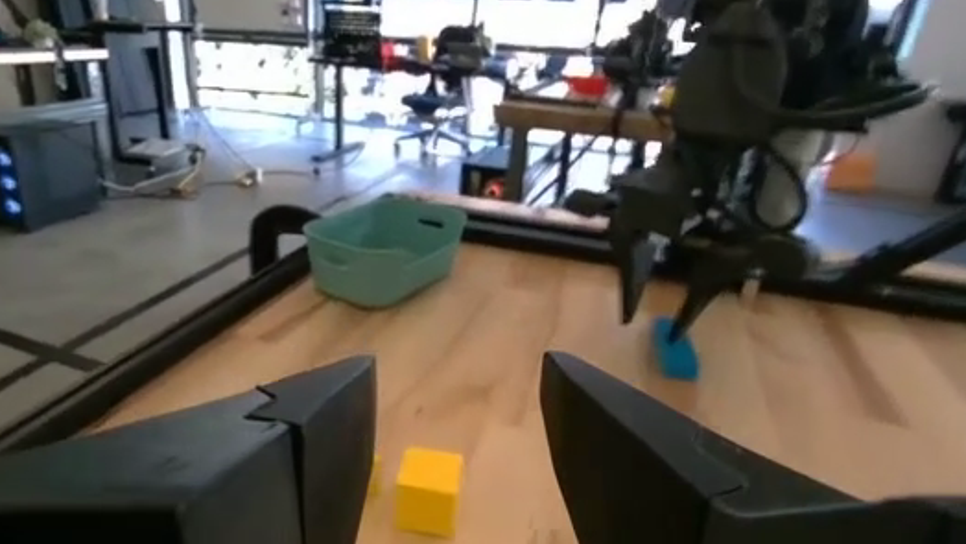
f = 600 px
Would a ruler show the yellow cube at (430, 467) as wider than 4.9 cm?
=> No
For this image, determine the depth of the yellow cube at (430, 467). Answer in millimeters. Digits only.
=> 304
